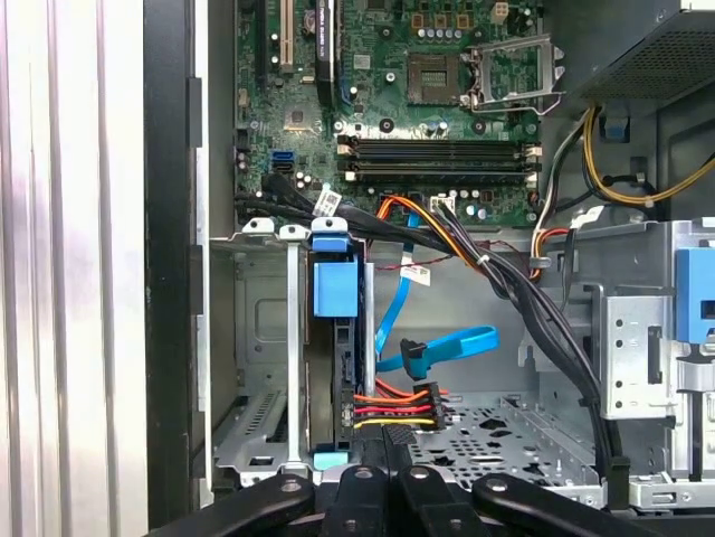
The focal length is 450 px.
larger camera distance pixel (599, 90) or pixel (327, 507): pixel (599, 90)
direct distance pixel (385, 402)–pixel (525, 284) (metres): 0.131
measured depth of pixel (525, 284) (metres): 0.288
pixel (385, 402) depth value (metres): 0.219
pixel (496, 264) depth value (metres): 0.305
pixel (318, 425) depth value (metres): 0.221
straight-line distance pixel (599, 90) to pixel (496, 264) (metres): 0.149
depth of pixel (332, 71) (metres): 0.288
